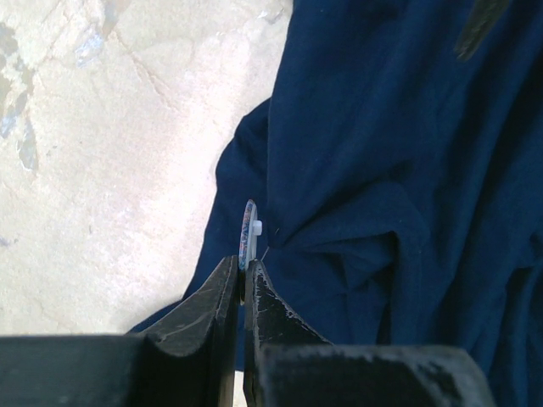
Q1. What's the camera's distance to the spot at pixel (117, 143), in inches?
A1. 8.9

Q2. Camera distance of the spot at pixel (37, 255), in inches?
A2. 9.3

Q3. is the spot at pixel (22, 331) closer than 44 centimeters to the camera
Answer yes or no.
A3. yes

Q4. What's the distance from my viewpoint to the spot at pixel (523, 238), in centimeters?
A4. 19.2

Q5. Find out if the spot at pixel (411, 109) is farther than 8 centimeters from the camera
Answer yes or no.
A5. yes

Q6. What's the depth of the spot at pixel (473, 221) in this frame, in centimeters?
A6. 20.4

